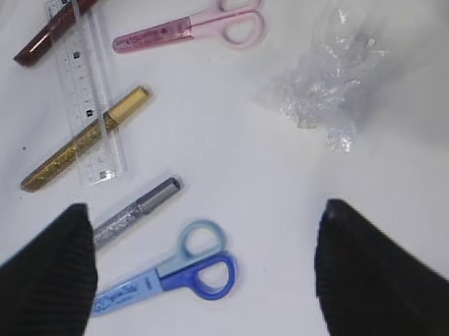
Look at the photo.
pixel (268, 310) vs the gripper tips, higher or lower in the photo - Lower
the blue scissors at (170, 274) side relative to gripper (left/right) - Left
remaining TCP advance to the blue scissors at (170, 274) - 6.5 in
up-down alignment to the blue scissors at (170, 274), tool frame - Down by 6.8 in
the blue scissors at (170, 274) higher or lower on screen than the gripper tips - Lower
